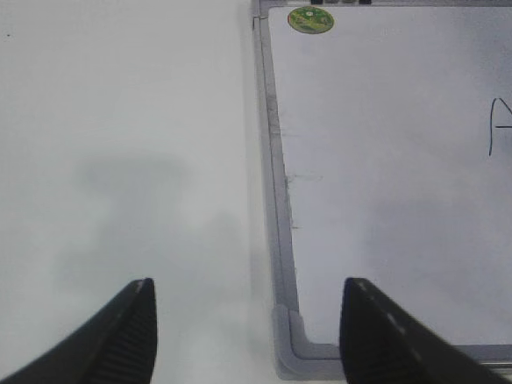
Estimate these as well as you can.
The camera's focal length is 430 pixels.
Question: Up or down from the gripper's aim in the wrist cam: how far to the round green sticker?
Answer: Up by 82 mm.

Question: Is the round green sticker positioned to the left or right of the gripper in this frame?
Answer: Right.

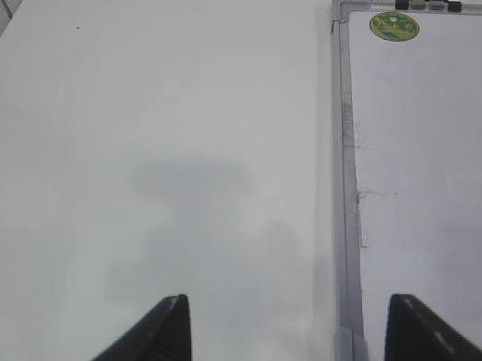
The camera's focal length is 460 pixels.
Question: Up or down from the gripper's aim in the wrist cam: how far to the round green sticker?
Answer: Up by 76 mm.

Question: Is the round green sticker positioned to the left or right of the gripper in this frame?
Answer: Right.

